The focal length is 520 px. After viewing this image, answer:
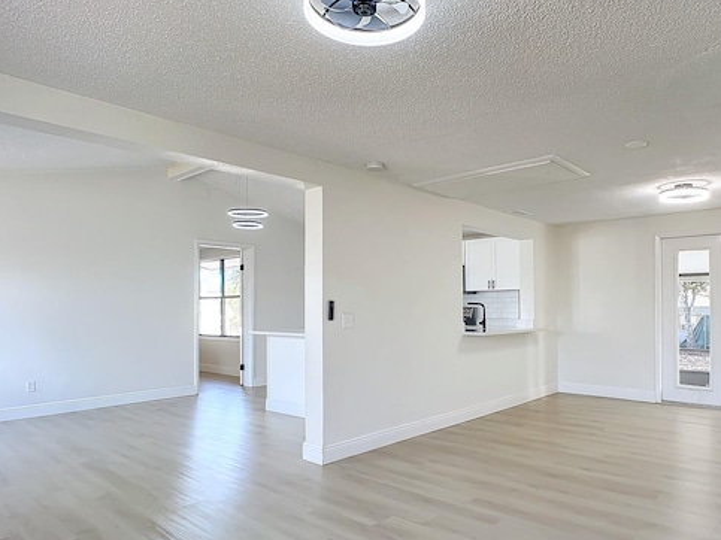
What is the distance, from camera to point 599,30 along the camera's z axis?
81.9 inches

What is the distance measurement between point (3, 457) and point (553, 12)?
4962 millimetres

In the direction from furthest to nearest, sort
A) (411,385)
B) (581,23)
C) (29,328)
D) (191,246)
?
(191,246), (29,328), (411,385), (581,23)

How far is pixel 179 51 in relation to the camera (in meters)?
2.42

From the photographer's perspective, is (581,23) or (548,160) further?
(548,160)

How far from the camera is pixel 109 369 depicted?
655 cm

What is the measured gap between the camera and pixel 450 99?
2848mm

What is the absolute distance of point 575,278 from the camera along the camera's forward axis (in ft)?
22.6

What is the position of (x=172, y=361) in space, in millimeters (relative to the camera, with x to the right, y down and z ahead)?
(-2479, 1235, 7097)

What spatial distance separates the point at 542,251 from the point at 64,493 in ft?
19.0

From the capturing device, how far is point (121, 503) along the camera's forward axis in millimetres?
3276

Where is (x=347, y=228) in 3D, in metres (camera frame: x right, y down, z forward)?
(-0.10, -0.33, 4.27)

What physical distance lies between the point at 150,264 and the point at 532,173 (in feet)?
16.4

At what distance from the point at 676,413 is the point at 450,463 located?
10.3 ft

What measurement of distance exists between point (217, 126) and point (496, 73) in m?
1.76

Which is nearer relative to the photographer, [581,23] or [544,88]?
[581,23]

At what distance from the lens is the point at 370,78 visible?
2618 millimetres

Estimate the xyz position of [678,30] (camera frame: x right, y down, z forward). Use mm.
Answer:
(1284, -964, 2055)

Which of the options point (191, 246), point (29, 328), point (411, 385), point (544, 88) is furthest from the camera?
point (191, 246)

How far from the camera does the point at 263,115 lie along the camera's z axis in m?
3.19

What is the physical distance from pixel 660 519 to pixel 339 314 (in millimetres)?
2561

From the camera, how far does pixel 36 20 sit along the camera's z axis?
2.22 meters
